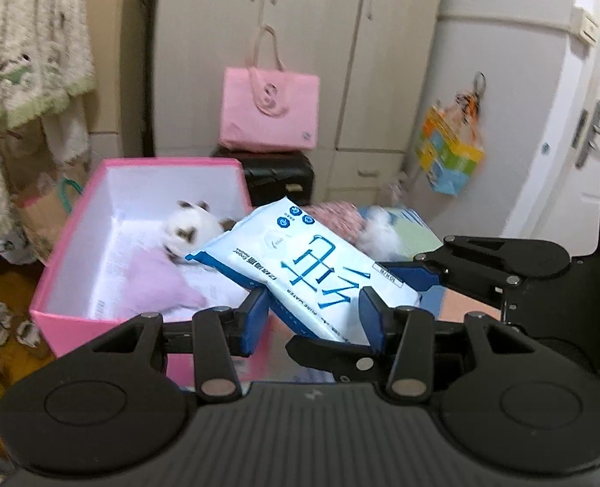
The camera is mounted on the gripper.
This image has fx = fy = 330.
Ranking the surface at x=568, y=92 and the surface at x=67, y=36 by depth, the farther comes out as the surface at x=67, y=36.
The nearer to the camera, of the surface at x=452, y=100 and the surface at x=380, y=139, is the surface at x=452, y=100.
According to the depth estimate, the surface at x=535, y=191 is 0.772 m from the camera.
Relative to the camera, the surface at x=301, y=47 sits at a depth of 0.989 m.
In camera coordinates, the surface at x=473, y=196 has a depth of 0.977 m.
